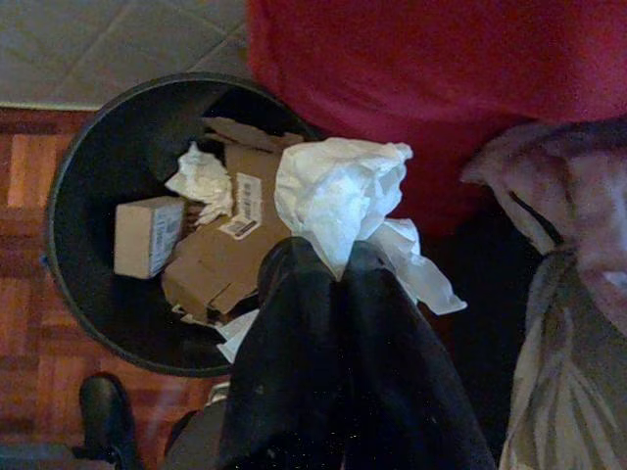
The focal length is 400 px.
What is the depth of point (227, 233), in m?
0.515
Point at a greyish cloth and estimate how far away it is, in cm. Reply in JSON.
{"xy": [564, 293], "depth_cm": 35.2}
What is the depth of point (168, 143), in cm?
48.8
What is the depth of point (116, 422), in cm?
61.3
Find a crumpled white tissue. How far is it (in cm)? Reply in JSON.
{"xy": [338, 191], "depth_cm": 8.0}
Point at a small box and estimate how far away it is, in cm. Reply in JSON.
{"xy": [146, 236], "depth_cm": 46.1}
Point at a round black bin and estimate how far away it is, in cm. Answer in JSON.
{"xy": [74, 186], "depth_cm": 39.5}
